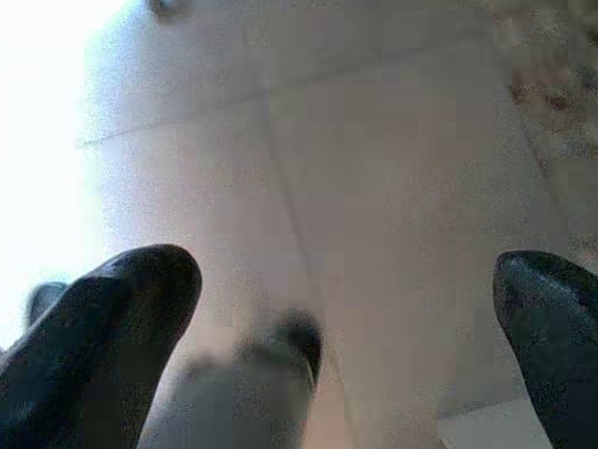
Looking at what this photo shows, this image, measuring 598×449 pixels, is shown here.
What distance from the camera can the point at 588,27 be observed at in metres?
0.664

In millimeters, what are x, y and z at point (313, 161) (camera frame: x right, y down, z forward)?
(20, -89, 655)

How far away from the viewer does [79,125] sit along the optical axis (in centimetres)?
67.7

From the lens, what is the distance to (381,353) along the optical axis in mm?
628

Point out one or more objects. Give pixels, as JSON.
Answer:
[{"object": "tiled floor", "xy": [401, 170]}]

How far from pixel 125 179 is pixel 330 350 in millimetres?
372

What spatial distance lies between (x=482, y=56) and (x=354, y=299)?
0.395 metres

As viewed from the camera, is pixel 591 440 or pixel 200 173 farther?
pixel 200 173

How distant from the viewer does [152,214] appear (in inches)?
25.91

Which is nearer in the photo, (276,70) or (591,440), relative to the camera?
(591,440)

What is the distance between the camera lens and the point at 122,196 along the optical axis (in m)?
0.663

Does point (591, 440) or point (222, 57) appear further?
point (222, 57)

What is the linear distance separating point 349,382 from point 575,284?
585 mm

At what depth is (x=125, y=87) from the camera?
67.8 cm

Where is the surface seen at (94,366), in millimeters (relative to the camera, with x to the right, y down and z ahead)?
(-27, 19, 63)

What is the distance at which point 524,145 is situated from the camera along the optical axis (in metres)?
0.652

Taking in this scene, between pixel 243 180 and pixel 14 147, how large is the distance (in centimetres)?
33.9

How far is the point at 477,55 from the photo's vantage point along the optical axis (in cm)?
66.6
